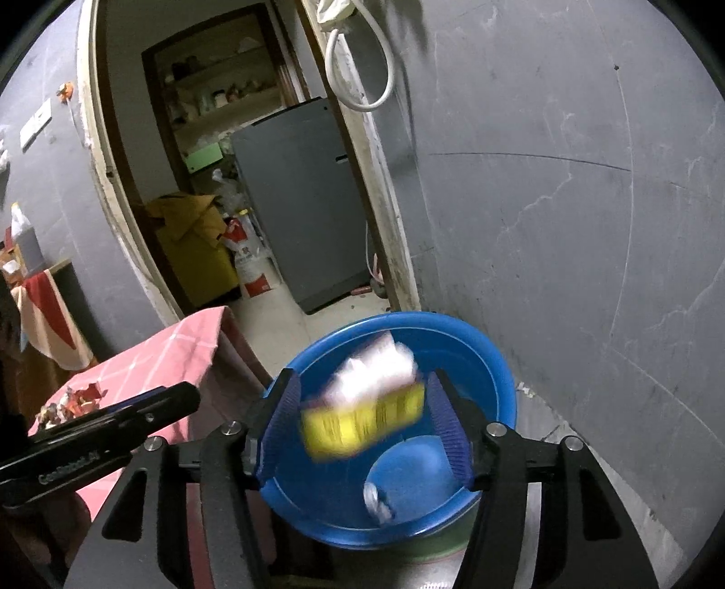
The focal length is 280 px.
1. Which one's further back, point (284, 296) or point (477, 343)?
Point (284, 296)
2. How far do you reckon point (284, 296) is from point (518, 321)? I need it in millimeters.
1200 millimeters
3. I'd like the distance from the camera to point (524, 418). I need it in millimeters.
559 millimeters
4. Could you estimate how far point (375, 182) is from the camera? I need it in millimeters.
739 millimeters
